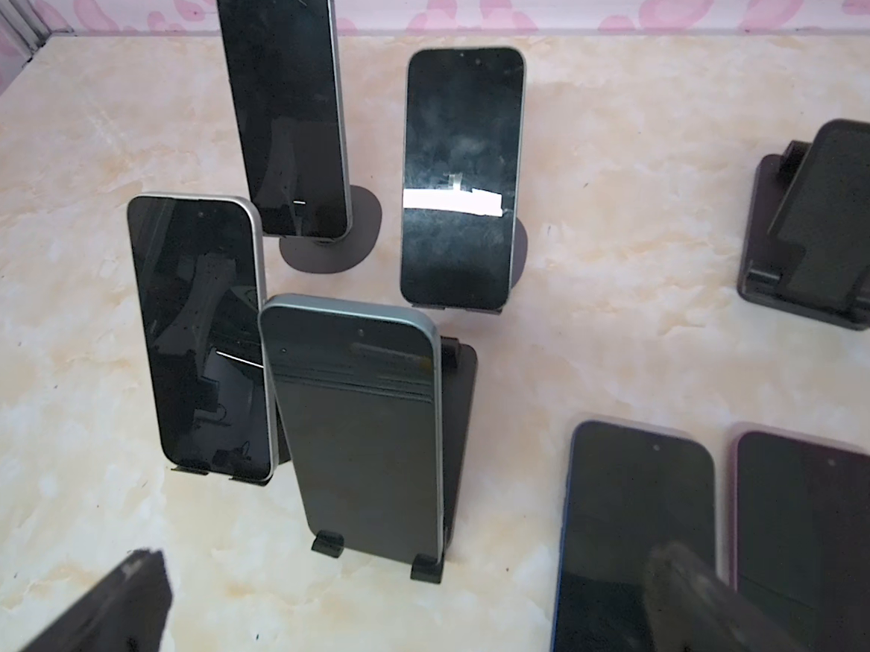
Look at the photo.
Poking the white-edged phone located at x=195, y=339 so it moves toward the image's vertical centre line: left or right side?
Left.

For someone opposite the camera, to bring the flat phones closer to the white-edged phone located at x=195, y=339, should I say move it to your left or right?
Right.

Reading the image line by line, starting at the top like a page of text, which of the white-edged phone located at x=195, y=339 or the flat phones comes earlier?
The white-edged phone.

